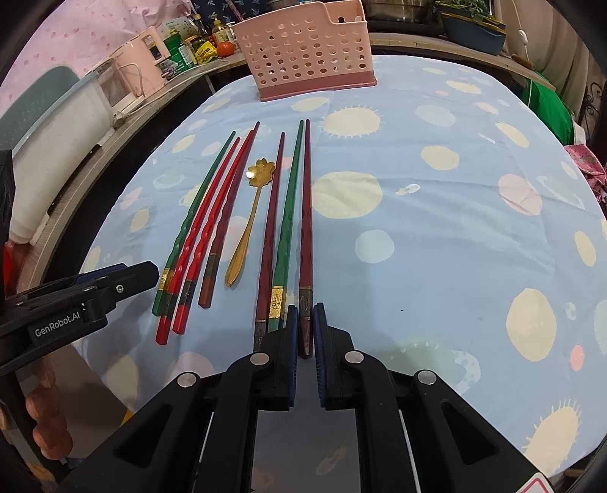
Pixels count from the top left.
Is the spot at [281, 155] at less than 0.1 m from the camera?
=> No.
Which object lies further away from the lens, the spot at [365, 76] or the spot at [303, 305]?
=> The spot at [365, 76] is further away.
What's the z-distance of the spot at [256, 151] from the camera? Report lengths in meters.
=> It's roughly 0.229 m from the lens.
